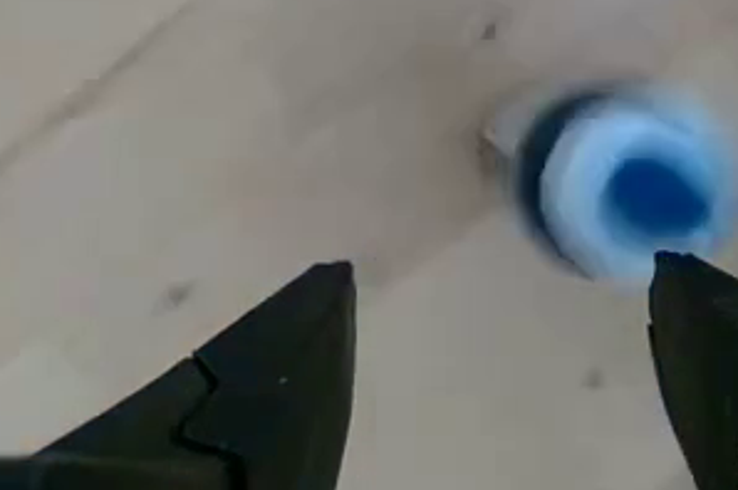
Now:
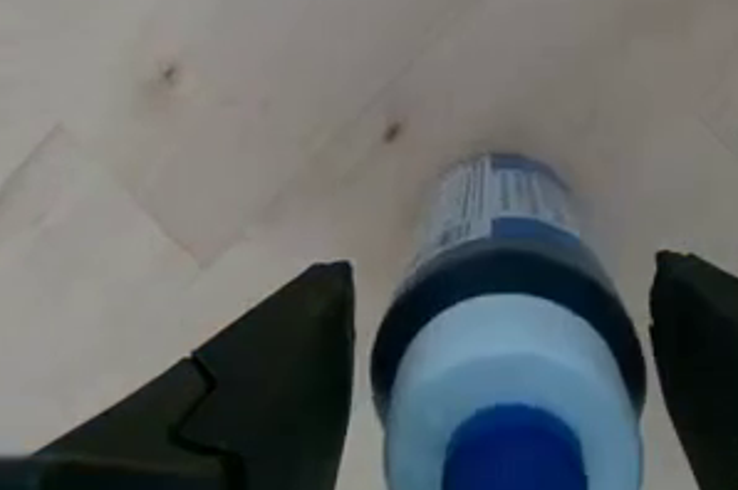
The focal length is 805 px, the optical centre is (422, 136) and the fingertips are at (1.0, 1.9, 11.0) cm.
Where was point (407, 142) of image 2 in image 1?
[498, 44]
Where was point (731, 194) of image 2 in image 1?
out of view
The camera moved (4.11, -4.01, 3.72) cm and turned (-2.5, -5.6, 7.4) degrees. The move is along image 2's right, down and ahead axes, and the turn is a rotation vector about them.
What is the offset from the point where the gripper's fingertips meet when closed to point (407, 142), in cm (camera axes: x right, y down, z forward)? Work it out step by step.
Match in image 1: (498, 44)
Lens distortion: small
Without the rotation = (498, 44) rotated by (2.5, 5.6, -7.4) degrees = (564, -8)
Parallax in x = 564 - 407 = 157 px
Pixels from centre = 564 - 422 = 142 px
Depth = (focal length · move right - pixels from centre · move ahead) / parallax = (805 · 4.11 - 142 · 3.72) / 157 = (3308.55 - 528.24) / 157 = 2780.31 / 157 = 17.7 cm
Right of the camera = (x - centre x) · depth / focal length = (407 - 422) · 17.7 / 805 = -0.3 cm
Down from the camera = (y - centre y) · depth / focal length = (142 - 136) · 17.7 / 805 = 0.1 cm
Offset = (right, down, depth) - fingertips = (-0.3, 0.1, 17.7) - (1.0, 1.9, 11.0) = (-1.3, -1.8, 6.7) cm
Would closing now pinch that exact spot? no
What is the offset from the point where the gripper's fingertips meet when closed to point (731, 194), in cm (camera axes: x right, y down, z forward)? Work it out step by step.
Match in image 1: out of view, so can't triangulate
Estimated depth ≈ 17.2 cm
Right of the camera = (x - centre x) · depth / focal length = (731 - 422) · 17.2 / 805 = 6.6 cm
Down from the camera = (y - centre y) · depth / focal length = (194 - 136) · 17.2 / 805 = 1.2 cm
Offset = (right, down, depth) - fingertips = (6.6, 1.2, 17.2) - (1.0, 1.9, 11.0) = (5.6, -0.7, 6.2) cm
Would closing now pinch that exact spot? no
